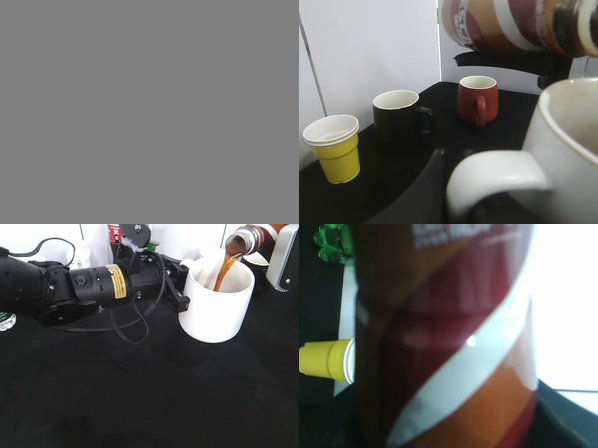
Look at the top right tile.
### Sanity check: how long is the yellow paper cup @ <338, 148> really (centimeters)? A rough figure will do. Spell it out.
Ten centimetres

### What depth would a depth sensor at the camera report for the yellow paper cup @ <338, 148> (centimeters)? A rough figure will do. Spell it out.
Thirty-two centimetres

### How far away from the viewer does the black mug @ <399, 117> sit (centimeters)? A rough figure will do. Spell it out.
Thirty-eight centimetres

